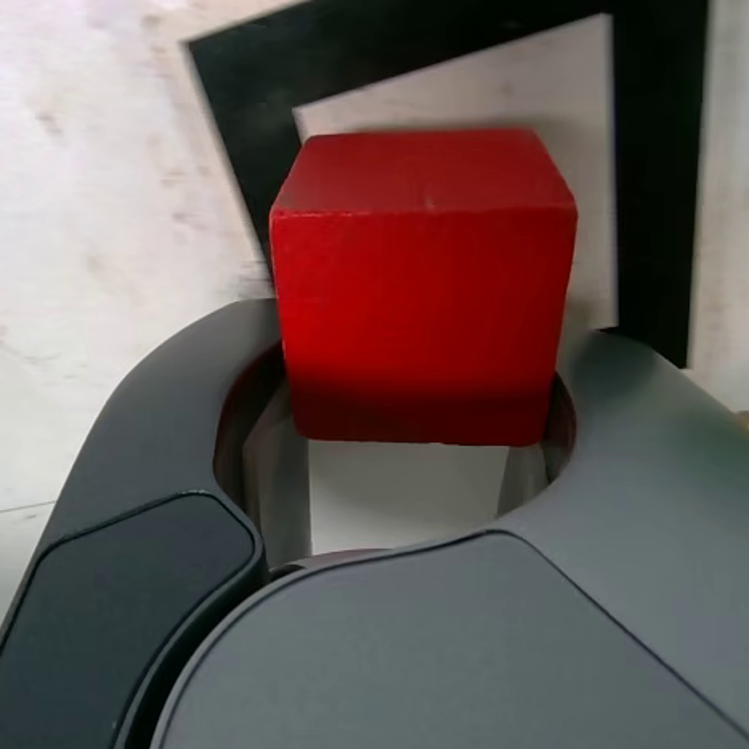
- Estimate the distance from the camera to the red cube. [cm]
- 8.7cm
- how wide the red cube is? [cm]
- 4.0cm
